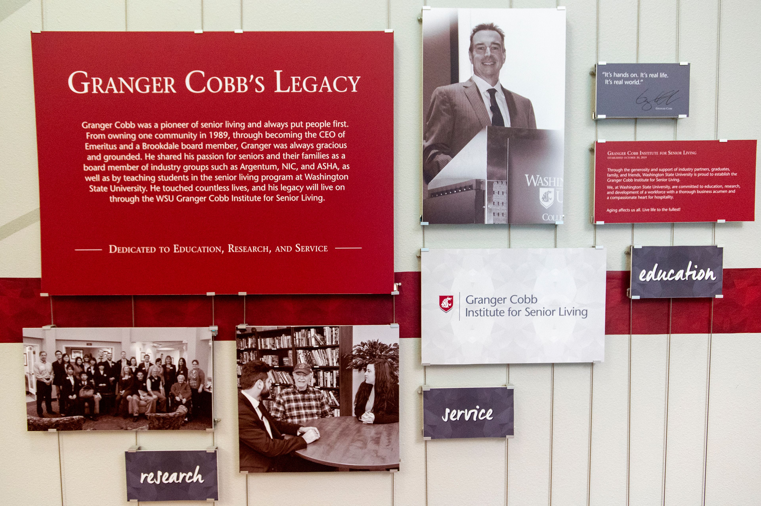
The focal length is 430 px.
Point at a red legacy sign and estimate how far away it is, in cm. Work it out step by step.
Location: (214, 160)
Edge pixels: (38, 154), (391, 166)
Apparent size = sqrt((391 - 38)**2 + (166 - 154)**2) = 353 px
Actual size ~ 92.7 cm
Depth = focal length * actual size / apparent size = 430 * 92.7 / 353 = 112.9 cm
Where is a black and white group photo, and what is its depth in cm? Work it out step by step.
Location: (118, 379)
Edge pixels: (25, 377), (211, 379)
Apparent size = sqrt((211 - 25)**2 + (379 - 377)**2) = 186 px
Actual size ~ 50.2 cm
Depth = focal length * actual size / apparent size = 430 * 50.2 / 186 = 116.1 cm
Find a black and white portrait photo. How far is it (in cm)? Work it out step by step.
Location: (494, 115)
Edge pixels: (492, 223), (494, 10)
Apparent size = sqrt((494 - 492)**2 + (223 - 10)**2) = 213 px
Actual size ~ 57.0 cm
Depth = focal length * actual size / apparent size = 430 * 57.0 / 213 = 115.1 cm
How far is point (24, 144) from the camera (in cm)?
115.1
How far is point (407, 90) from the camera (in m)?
1.164
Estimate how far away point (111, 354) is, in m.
1.164
